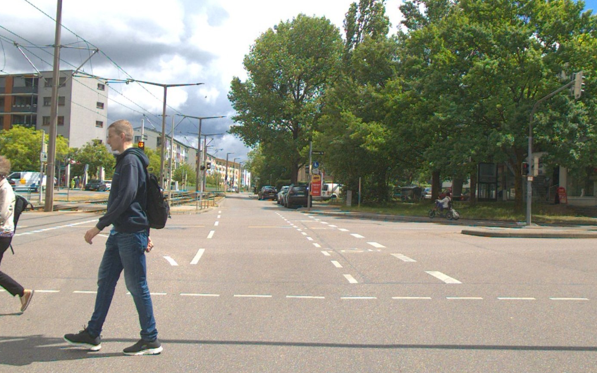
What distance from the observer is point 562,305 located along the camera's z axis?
8.56 meters

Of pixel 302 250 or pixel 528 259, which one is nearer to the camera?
pixel 528 259

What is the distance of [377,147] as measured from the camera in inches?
1630

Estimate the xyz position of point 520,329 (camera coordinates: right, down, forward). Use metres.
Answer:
(2.26, 1.39, 7.05)

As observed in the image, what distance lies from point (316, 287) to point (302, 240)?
8155mm

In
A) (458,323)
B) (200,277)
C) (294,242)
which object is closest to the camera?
(458,323)

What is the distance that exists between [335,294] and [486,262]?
500 cm

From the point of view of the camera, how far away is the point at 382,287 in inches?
388

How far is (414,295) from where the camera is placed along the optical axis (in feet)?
30.3

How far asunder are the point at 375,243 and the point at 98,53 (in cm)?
1862

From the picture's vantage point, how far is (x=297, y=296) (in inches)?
357

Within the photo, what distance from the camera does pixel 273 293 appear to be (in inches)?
372

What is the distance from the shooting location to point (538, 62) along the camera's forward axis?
32.7 m

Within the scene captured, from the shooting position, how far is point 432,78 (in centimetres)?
3738

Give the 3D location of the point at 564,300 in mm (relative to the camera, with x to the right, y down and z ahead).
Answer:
(3408, 1391, 8875)

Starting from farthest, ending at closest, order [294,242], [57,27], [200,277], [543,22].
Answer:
1. [543,22]
2. [57,27]
3. [294,242]
4. [200,277]

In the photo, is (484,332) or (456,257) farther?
(456,257)

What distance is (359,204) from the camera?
150 ft

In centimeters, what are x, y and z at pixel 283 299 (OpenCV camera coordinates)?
(-19, 137, 884)

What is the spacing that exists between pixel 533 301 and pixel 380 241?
30.8 feet

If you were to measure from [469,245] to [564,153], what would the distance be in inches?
721

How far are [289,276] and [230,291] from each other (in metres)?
1.70

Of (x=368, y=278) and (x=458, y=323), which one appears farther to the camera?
(x=368, y=278)
